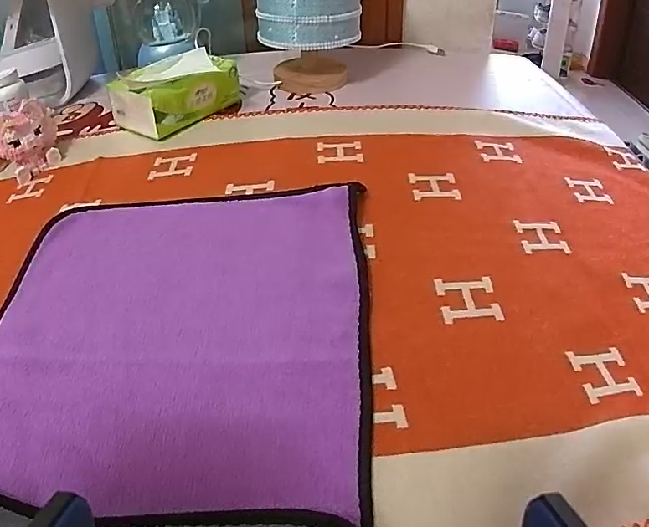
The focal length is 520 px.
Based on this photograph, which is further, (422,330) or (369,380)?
(422,330)

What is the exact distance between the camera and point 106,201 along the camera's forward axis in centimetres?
48.6

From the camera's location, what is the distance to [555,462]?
27.3 cm

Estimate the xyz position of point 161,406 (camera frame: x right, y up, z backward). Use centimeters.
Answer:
(-10.3, -8.9, -30.2)

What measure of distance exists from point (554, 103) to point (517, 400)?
0.530 m

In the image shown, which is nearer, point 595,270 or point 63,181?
point 595,270

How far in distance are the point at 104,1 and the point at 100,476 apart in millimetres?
758

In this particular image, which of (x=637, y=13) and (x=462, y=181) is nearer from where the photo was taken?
(x=462, y=181)

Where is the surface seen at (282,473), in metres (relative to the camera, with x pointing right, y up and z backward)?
(-0.023, -0.117, -0.269)

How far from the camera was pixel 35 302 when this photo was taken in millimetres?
372

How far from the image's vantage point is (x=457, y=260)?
408mm

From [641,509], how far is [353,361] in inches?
8.34

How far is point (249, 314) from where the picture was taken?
36.0 cm

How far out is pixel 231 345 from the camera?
1.110ft

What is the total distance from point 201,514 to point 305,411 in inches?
3.59

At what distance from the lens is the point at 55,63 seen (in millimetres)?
642

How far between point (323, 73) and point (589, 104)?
255.8cm

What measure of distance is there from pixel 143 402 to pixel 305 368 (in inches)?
4.23

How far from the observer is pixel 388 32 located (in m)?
0.809

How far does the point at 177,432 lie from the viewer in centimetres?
28.9

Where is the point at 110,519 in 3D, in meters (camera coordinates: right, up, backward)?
(-0.118, -0.138, -0.238)

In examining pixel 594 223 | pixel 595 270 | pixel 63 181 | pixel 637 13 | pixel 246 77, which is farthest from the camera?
pixel 637 13

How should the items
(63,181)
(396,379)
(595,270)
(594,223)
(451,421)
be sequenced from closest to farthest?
1. (451,421)
2. (396,379)
3. (595,270)
4. (594,223)
5. (63,181)
